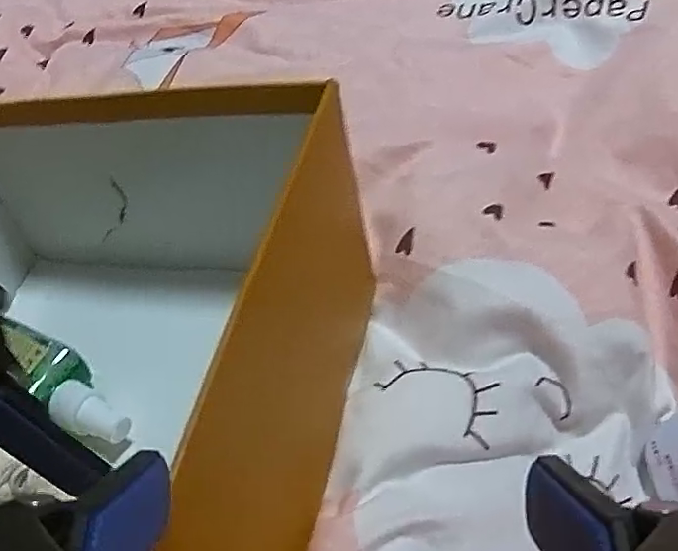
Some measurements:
Which is further off, the surface at column 130, row 246 or the surface at column 505, row 350?
the surface at column 130, row 246
Is a green spray bottle in the frame? Yes or no?
yes
